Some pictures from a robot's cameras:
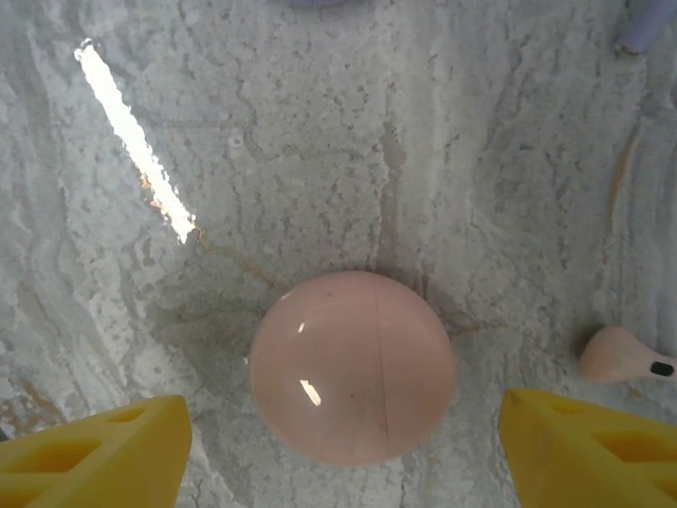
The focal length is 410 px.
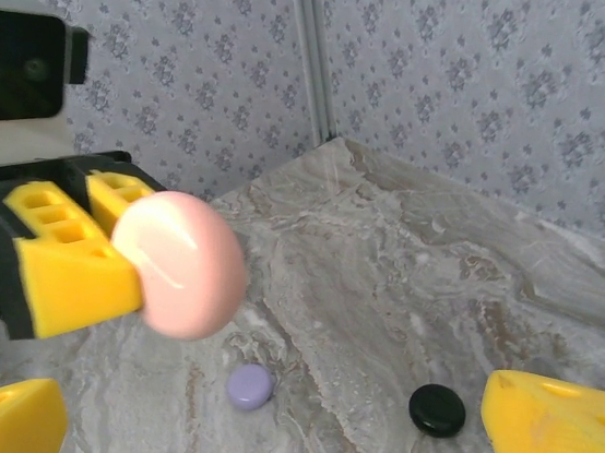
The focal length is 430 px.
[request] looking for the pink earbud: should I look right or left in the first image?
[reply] Right.
